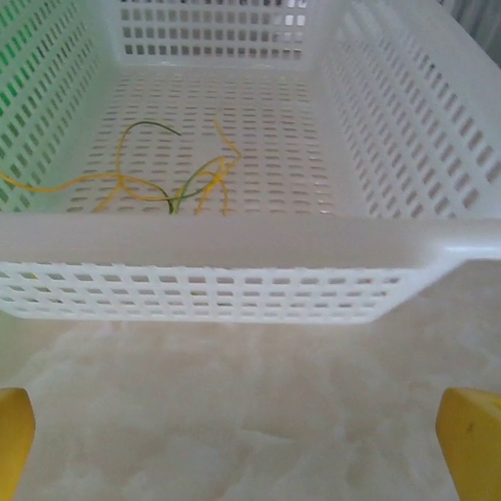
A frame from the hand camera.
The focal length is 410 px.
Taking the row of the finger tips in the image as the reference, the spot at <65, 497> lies below it.
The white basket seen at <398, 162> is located 7.2 in from the end effector's fingertips.
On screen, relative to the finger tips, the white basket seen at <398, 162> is higher.
